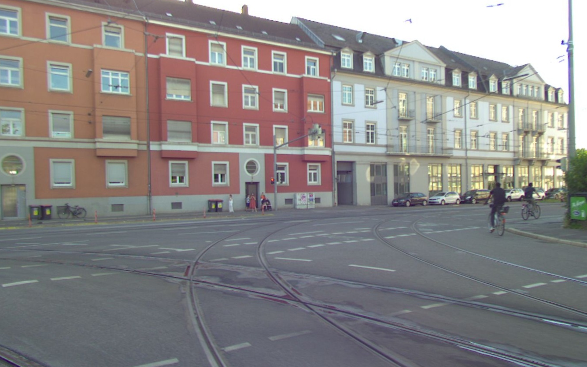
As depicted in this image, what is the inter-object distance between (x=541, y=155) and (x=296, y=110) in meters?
40.0

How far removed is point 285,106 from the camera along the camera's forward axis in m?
41.4

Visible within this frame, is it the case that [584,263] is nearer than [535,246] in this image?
Yes

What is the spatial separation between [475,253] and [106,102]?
3031 centimetres

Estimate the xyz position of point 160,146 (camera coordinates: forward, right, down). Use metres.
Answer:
(34.82, -10.43, -2.87)

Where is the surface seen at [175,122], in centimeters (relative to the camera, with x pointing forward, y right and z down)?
(3549, -949, -475)

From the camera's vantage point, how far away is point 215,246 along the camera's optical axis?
12.2 m

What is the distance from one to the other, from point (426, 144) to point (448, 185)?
586cm

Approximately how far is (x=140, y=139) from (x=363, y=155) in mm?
22421

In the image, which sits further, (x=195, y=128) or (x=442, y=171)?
(x=442, y=171)

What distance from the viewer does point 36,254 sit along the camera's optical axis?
11.4 meters

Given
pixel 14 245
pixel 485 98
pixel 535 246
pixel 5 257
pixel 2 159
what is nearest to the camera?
pixel 535 246

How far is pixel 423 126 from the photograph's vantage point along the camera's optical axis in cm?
5079

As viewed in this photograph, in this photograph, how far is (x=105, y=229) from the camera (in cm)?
1970

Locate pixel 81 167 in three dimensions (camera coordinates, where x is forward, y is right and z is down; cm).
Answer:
(3234, -1549, -115)

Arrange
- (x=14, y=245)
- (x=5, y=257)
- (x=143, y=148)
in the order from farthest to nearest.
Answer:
(x=143, y=148), (x=14, y=245), (x=5, y=257)

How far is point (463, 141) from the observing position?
54381 mm

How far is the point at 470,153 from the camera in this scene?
54.9 meters

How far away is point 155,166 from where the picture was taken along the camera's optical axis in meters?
35.0

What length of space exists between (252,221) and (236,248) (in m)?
11.1

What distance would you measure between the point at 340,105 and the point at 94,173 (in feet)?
78.3

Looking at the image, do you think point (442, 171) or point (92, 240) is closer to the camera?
point (92, 240)

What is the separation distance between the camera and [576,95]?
732 inches
